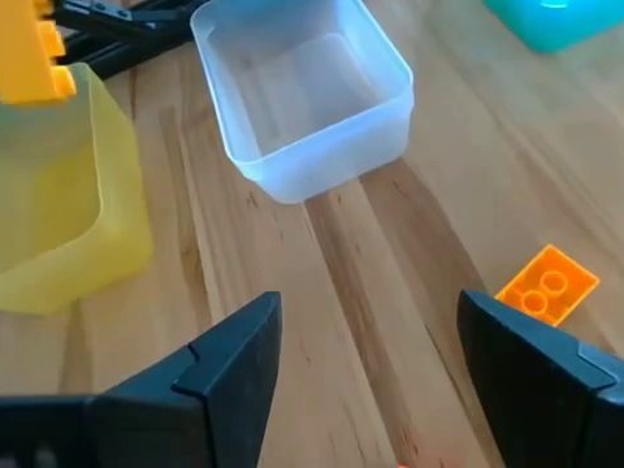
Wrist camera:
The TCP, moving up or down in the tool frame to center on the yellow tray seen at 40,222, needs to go 0.061 meters down.
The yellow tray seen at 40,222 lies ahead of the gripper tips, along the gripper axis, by 0.248 meters.
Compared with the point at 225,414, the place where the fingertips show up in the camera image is higher.
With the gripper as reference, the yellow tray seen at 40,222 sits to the left.
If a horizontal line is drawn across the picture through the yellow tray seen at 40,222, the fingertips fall below it.
